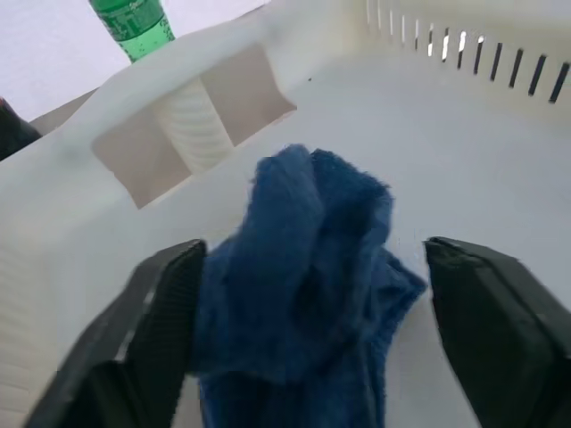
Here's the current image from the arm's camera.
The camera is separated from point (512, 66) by 164 mm.
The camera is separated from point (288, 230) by 89 mm.
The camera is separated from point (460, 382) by 80 mm.
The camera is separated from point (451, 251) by 86 mm.
